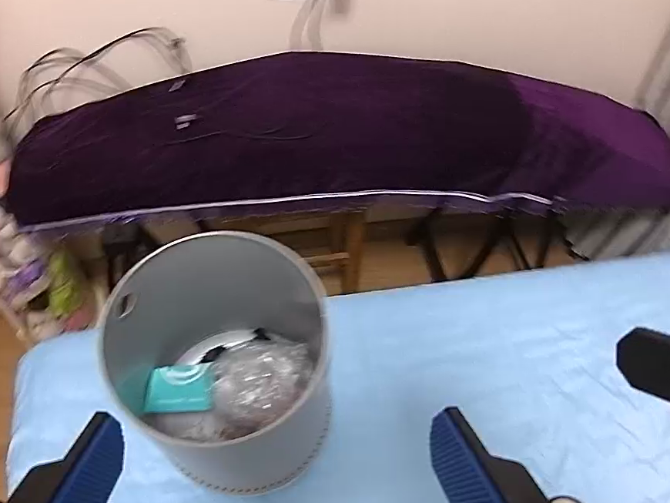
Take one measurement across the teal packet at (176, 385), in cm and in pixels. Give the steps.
True size ≈ 5.8 cm
Endpoints: (176, 364), (177, 413)
Apparent size = √((177 - 176)² + (413 - 364)²) = 49 px
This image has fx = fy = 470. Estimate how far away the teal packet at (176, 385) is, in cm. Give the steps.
Distance = focal length × true size / apparent size = 470 × 5.8 / 49 = 55.6 cm
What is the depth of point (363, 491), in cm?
57.9
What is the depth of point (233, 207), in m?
0.814
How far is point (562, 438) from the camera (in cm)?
58.1
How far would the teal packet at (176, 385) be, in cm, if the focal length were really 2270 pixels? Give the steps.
Distance = focal length × true size / apparent size = 2270 × 5.8 / 49 = 268.7 cm
